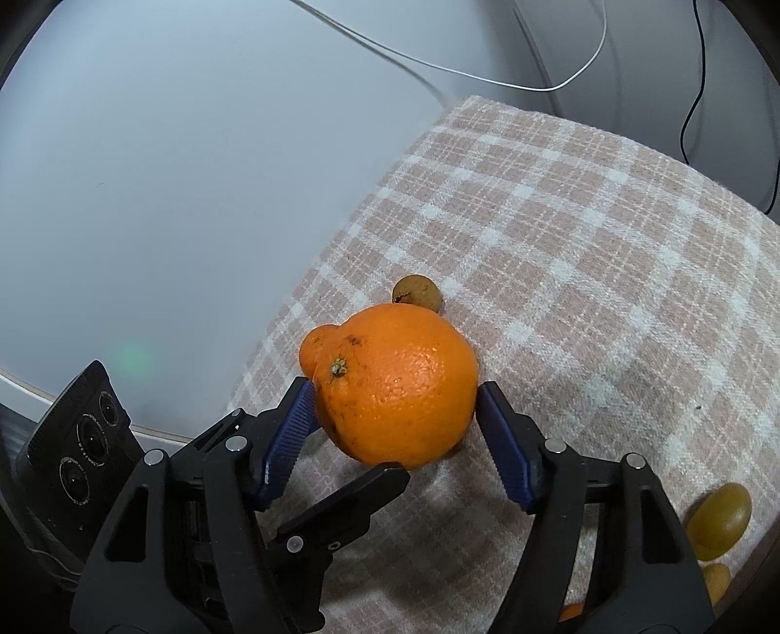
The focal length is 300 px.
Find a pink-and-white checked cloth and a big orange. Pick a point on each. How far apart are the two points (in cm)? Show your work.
Pink-and-white checked cloth: pixel (585, 254), depth ≈ 12.5 cm
Big orange: pixel (398, 385), depth ≈ 9.9 cm
Offset in the image plane ≈ 10.7 cm
Depth offset = 12.5 − 9.9 = 2.6 cm
Straight-line distance = √(offset in the image plane² + depth offset²) = √(10.7² + 2.6²) = 11.0 cm
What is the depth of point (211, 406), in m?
0.25
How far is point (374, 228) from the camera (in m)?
0.21
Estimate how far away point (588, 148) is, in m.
0.14
